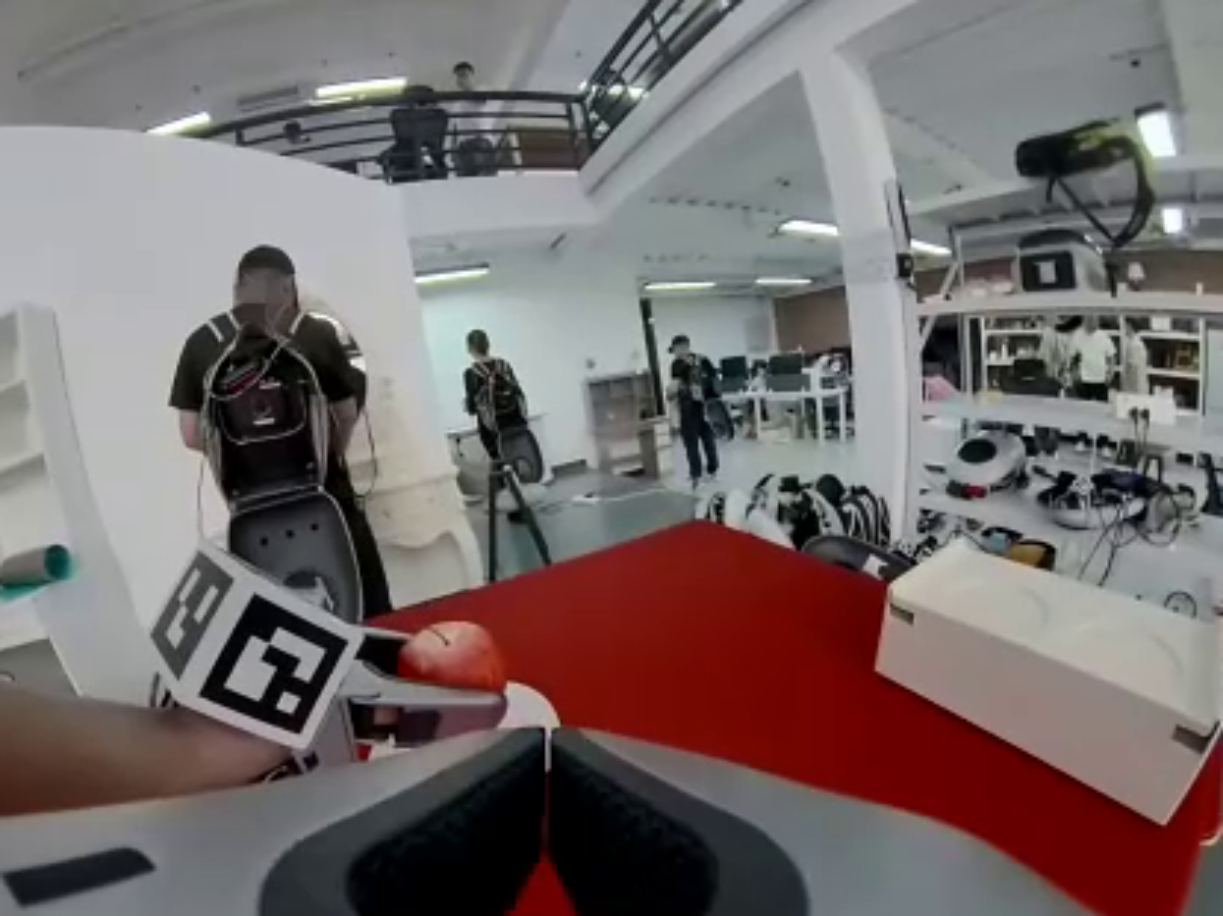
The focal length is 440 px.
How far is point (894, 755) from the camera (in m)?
0.234
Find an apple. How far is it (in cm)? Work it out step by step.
Location: (452, 649)
Edge pixels: (399, 656), (502, 656)
Span in pixels = 502 − 399 = 103 px
True span ≈ 7.1 cm
Distance from the camera = focal length × true span ÷ span in pixels = 440 × 7.1 ÷ 103 = 30.3 cm
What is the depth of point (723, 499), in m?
1.946
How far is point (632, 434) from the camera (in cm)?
519.9
